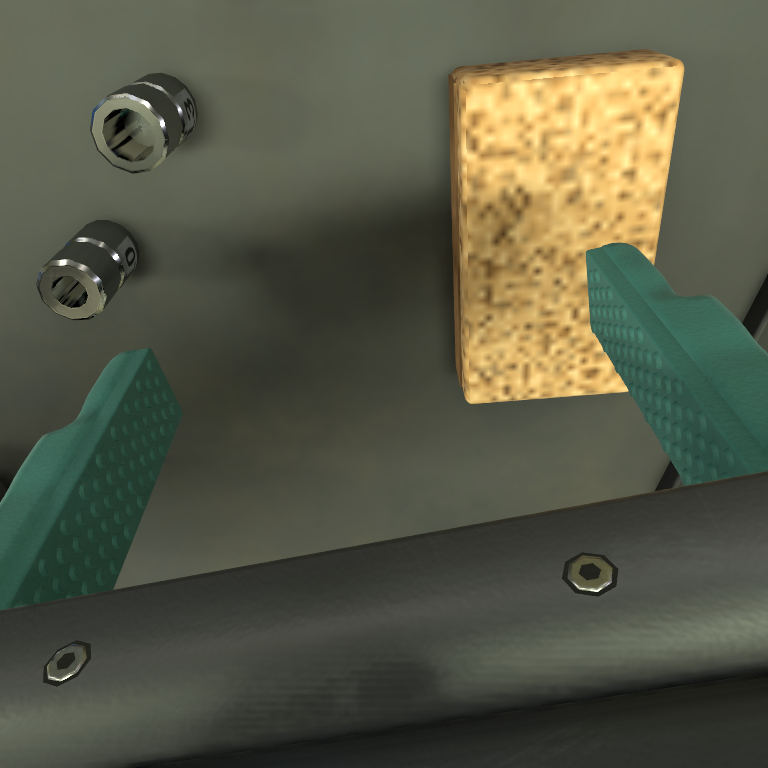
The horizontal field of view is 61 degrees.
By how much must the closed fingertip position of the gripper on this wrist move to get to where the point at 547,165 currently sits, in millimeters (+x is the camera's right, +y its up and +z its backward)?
(51, 53, -39)

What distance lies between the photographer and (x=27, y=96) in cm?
20.5

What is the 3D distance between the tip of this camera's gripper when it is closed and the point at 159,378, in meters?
0.050

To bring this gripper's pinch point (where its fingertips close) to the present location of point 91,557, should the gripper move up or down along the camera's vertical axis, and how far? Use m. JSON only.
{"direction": "down", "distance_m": 0.041}

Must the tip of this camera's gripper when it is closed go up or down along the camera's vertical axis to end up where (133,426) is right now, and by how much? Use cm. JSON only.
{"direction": "down", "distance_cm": 2.0}

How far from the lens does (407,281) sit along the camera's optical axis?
0.795ft

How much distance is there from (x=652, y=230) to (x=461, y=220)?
59mm

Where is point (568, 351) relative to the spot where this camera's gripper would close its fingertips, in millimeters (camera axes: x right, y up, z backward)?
(67, 0, -74)

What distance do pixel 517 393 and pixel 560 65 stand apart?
106 millimetres

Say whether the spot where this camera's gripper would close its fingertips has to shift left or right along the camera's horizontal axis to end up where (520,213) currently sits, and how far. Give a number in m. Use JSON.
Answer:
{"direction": "right", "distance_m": 0.045}

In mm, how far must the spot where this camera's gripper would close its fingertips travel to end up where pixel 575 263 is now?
90

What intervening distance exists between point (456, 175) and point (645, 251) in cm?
6.4

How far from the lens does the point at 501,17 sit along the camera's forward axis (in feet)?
0.642

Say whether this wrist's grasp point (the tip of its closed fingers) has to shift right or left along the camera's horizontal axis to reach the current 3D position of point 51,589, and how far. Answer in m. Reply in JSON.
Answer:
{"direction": "left", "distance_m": 0.048}

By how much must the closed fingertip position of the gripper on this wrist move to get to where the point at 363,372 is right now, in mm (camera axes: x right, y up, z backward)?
(-5, -6, -112)

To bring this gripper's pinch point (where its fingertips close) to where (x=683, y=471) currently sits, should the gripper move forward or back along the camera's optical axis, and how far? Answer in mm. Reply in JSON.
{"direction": "back", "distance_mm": 48}

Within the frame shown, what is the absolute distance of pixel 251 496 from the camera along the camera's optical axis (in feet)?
0.983

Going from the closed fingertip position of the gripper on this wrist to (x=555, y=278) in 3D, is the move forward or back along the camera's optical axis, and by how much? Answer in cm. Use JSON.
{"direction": "forward", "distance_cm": 5.9}

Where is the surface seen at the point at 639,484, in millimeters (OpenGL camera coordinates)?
(117, -46, -300)

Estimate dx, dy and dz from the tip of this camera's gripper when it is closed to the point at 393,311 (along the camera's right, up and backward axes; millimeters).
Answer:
(7, 17, -97)
